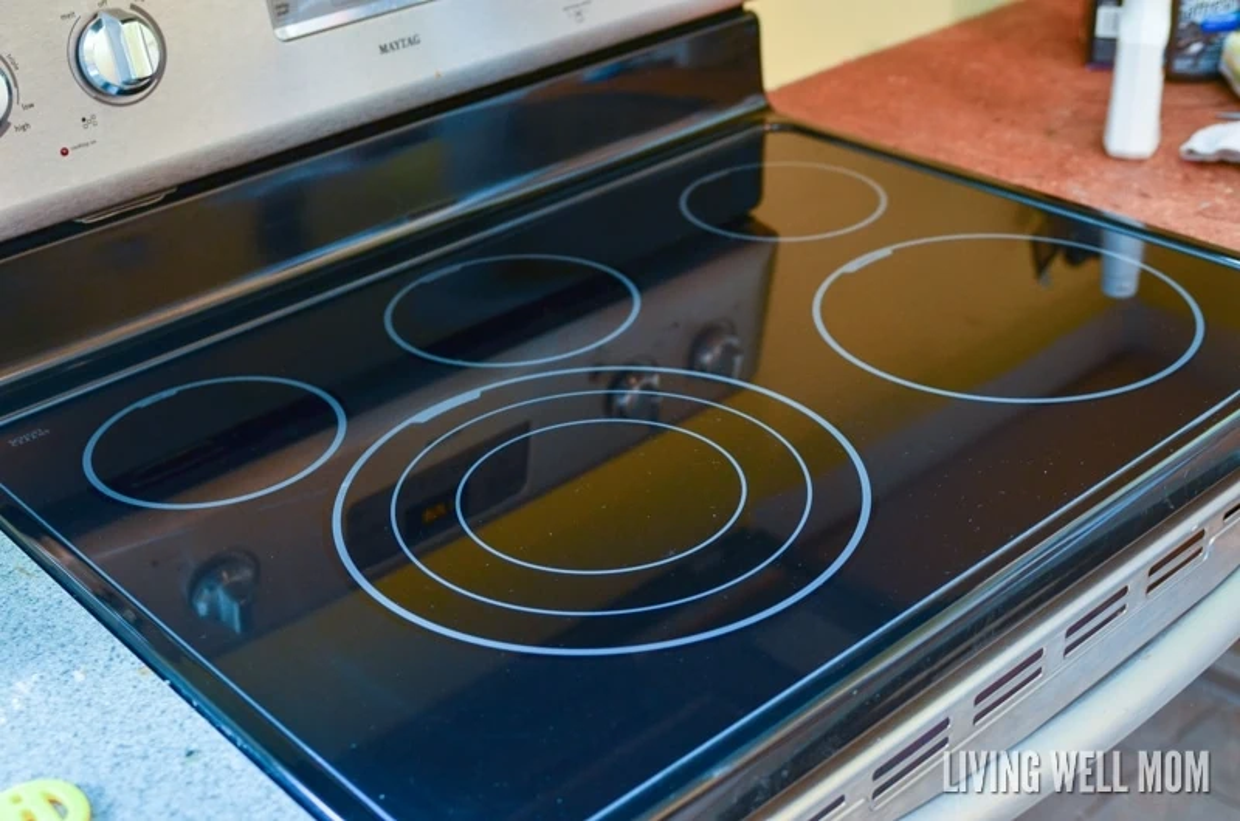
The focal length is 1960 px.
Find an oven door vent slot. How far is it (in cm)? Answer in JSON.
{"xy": [912, 758], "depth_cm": 99.2}
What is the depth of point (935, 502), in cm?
107.5
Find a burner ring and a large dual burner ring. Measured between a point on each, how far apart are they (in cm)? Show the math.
Burner ring: at (602, 649), depth ≈ 98.6 cm
Large dual burner ring: at (616, 590), depth ≈ 102.7 cm
Difference across the image ≈ 2.7 cm
Depth difference = 102.7 - 98.6 = 4.1 cm
Distance = √(difference across the image² + depth difference²) = √(2.7² + 4.1²) = 4.9 cm
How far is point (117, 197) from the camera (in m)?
1.219
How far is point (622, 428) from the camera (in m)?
1.167
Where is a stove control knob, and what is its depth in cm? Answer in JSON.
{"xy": [120, 53], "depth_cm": 118.1}
